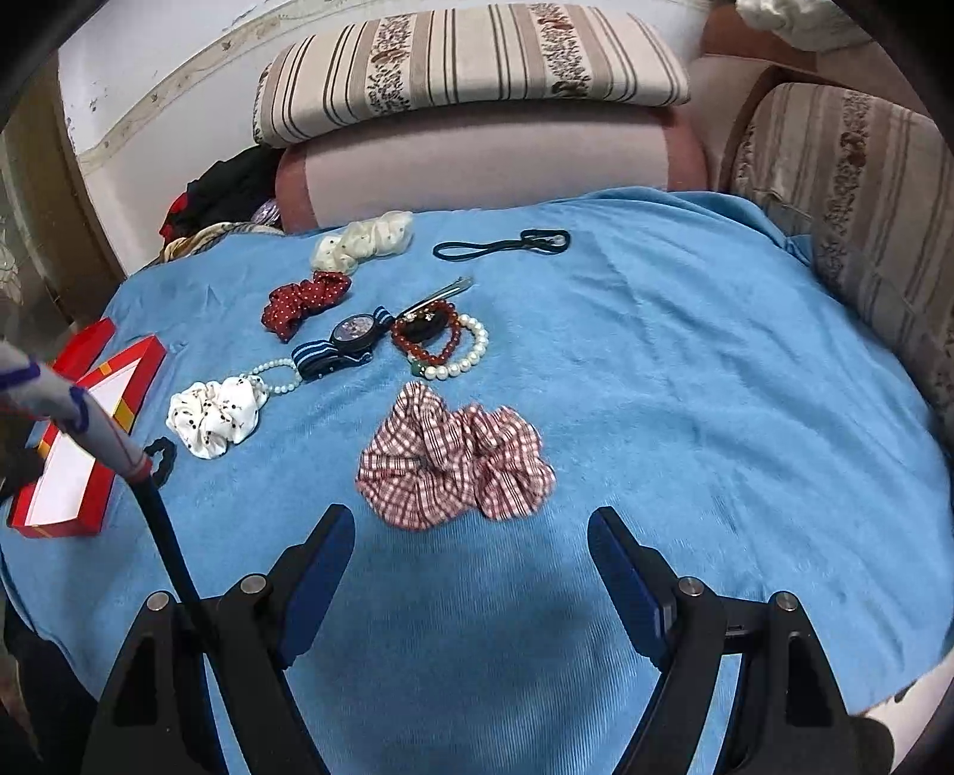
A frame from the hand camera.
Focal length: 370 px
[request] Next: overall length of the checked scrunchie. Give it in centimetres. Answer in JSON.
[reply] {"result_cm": 9.5}
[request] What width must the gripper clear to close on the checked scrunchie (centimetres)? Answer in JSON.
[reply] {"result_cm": 6.1}
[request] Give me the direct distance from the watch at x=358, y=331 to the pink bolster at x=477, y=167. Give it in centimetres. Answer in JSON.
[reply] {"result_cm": 40.2}
